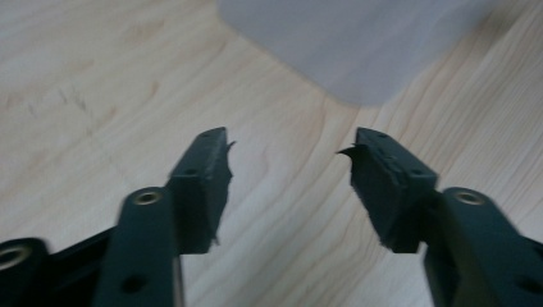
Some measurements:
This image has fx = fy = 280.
nearer the camera, point (x=92, y=120) or the box at (x=359, y=44) = point (x=92, y=120)
point (x=466, y=202) distance from viewpoint = 2.7 inches
more distant: point (x=406, y=123) or point (x=379, y=223) = point (x=406, y=123)
point (x=24, y=212) distance from lens = 5.8 inches
